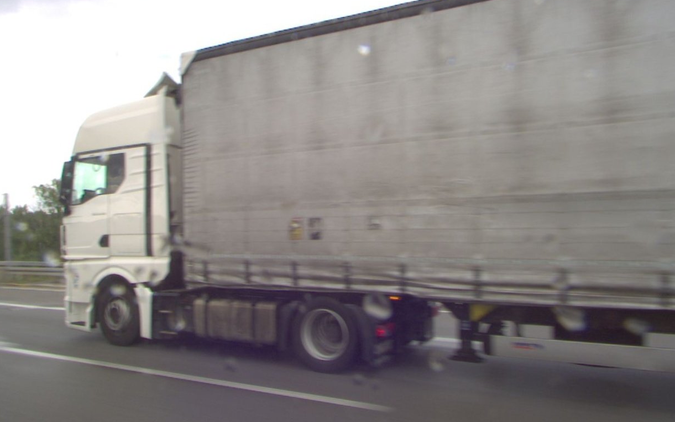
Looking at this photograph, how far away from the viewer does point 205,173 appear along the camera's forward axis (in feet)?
23.9

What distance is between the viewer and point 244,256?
21.6 ft

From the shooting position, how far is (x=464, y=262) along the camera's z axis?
18.4 ft

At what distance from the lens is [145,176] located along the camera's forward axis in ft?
24.8

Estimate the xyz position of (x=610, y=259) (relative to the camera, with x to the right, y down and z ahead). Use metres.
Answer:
(2.48, 0.44, 5.19)

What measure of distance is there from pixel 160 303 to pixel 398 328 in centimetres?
356

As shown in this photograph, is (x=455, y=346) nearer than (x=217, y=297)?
Yes

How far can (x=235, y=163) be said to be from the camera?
22.9 feet

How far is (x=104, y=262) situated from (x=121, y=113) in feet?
7.30

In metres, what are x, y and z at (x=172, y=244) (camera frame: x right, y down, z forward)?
(-2.35, 0.45, 7.51)

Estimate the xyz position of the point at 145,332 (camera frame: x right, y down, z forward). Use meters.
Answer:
(-2.82, 1.69, 7.65)

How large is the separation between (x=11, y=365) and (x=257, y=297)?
3.26m

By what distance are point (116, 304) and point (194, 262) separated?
165 centimetres

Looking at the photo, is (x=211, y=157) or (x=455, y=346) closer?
(x=455, y=346)

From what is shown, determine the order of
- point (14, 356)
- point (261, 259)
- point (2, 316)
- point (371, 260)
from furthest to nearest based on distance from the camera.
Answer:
point (2, 316) → point (14, 356) → point (261, 259) → point (371, 260)

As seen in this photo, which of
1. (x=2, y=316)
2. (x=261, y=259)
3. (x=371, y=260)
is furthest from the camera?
(x=2, y=316)

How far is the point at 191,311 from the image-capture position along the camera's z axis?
7.26 m

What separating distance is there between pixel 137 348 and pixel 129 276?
104cm

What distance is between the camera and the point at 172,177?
755cm

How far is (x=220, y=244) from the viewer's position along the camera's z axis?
26.3ft

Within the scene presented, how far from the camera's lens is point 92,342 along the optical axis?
8.23 m

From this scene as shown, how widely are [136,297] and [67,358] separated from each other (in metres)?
1.28

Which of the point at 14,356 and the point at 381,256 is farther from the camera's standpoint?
the point at 14,356
